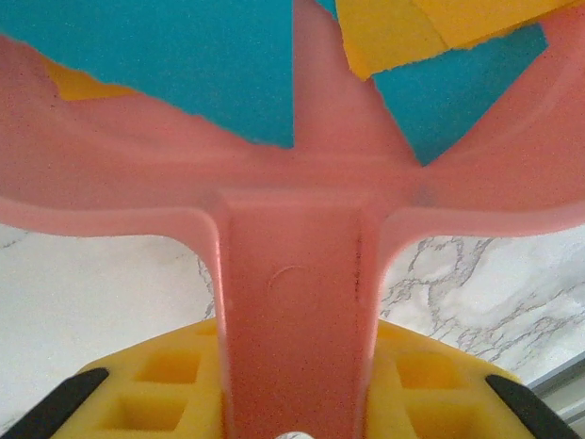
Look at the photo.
### Say the depth of the spot at (56, 172). Reply in plain English.
The spot at (56, 172) lies at roughly 68 mm from the camera.

### Say the depth of the pink dustpan near (295, 277). Reply in plain English.
The pink dustpan near (295, 277) lies at roughly 62 mm from the camera.

### Say the depth of the spot at (314, 16). Reply in plain English.
The spot at (314, 16) lies at roughly 75 mm from the camera.

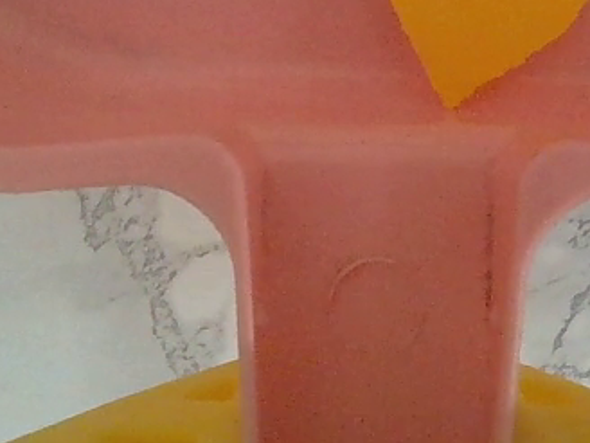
### Say the depth of the spot at (446, 89). Reply in plain English.
The spot at (446, 89) lies at roughly 87 mm from the camera.

### Say the depth of the handle near (375, 362). Reply in plain English.
The handle near (375, 362) lies at roughly 69 mm from the camera.

### Say the depth of the spot at (279, 317). Reply in plain English.
The spot at (279, 317) lies at roughly 68 mm from the camera.

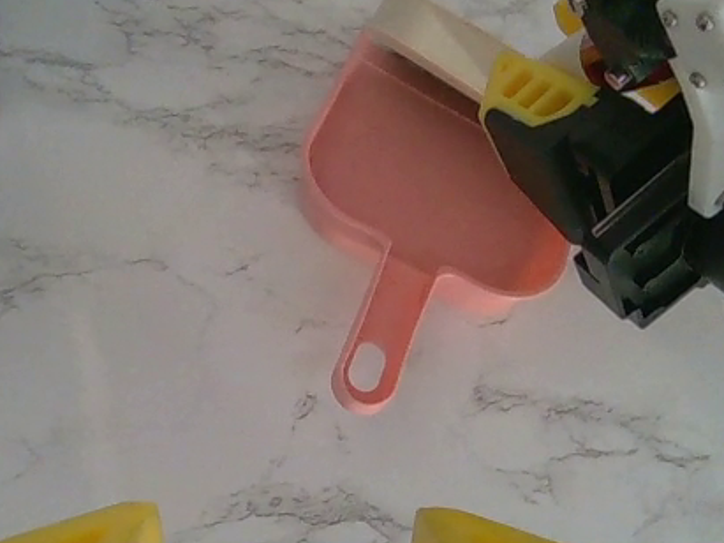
### Say the depth of the pink dustpan near (418, 189). Reply in plain English.
The pink dustpan near (418, 189) lies at roughly 365 mm from the camera.

### Say the depth of the spot at (168, 282). Reply in plain English.
The spot at (168, 282) lies at roughly 311 mm from the camera.

### Say the depth of the spot at (175, 358). Reply in plain English.
The spot at (175, 358) lies at roughly 299 mm from the camera.

